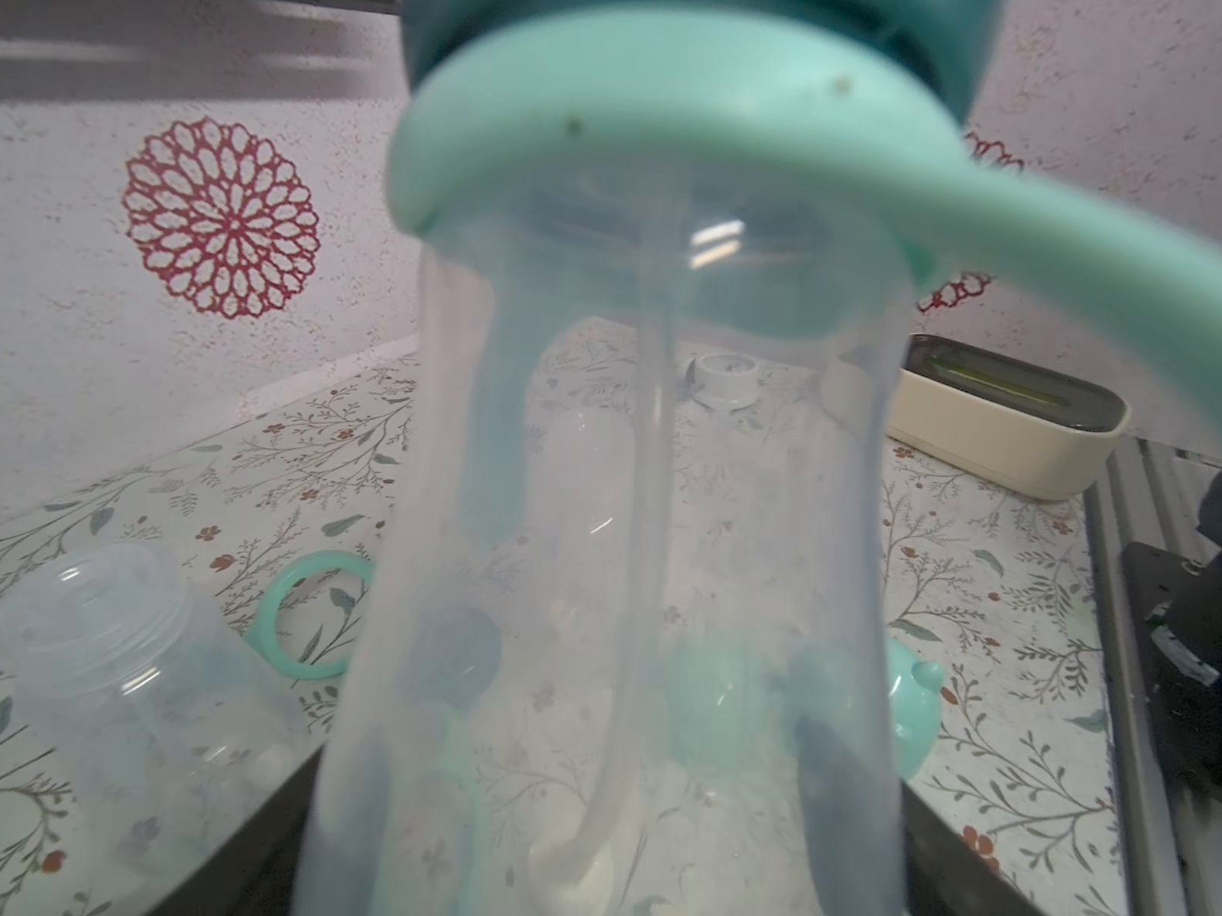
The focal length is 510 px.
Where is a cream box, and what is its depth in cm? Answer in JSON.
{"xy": [1009, 421], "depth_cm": 43.4}
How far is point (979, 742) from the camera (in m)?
0.28
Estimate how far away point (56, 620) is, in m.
0.17
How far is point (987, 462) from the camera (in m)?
0.46
